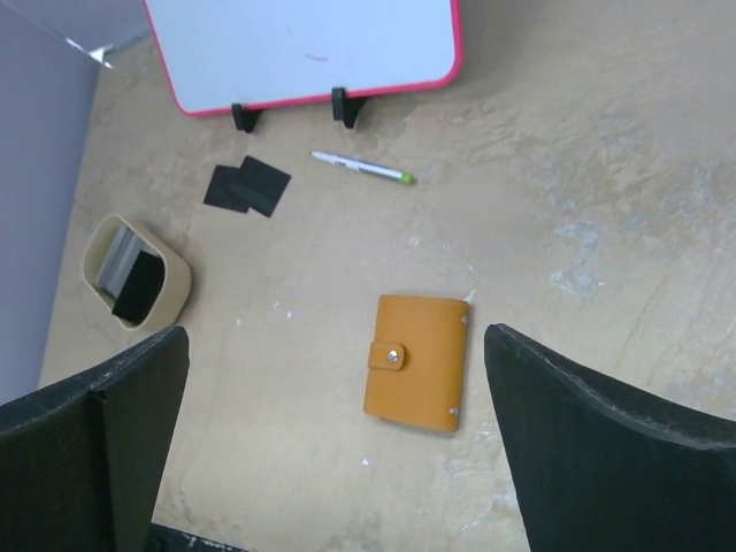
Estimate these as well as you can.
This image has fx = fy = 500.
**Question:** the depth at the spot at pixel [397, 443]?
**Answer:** 419 millimeters

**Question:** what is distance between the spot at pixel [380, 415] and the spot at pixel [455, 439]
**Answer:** 64 millimeters

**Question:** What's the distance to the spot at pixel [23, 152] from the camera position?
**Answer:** 774 millimeters

